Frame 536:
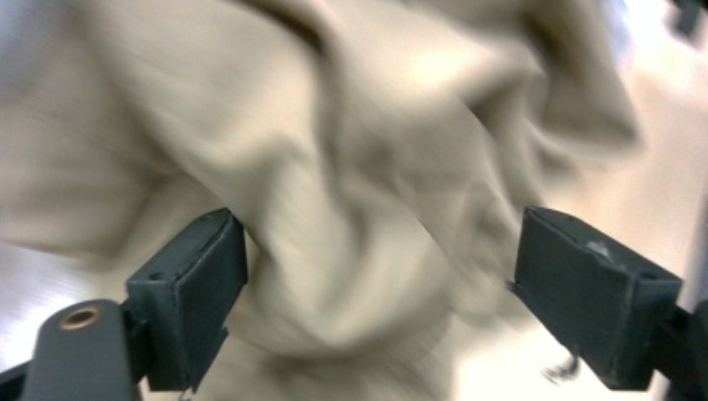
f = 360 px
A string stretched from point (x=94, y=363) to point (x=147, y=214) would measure 0.092 m.
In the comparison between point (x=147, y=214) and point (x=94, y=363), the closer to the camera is point (x=94, y=363).
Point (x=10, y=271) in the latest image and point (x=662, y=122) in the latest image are 0.318 m apart.
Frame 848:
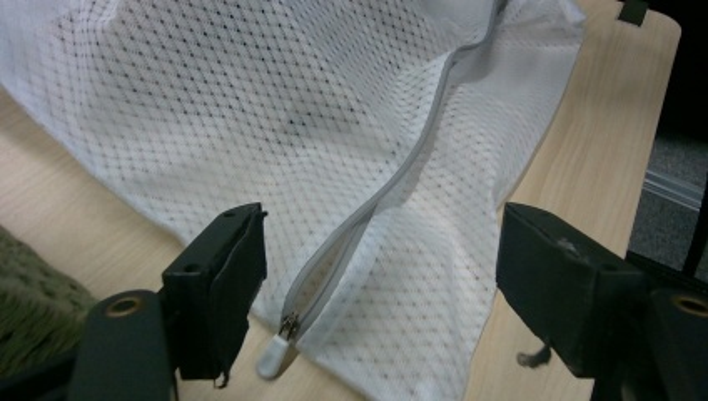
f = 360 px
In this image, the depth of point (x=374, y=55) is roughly 0.260 m.
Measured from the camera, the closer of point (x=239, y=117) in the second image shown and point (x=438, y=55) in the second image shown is point (x=239, y=117) in the second image shown.
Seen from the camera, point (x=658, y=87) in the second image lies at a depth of 0.288 m.
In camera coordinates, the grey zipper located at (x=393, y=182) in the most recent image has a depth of 0.207 m.
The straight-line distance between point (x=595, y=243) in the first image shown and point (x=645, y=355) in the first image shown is 0.022 m.
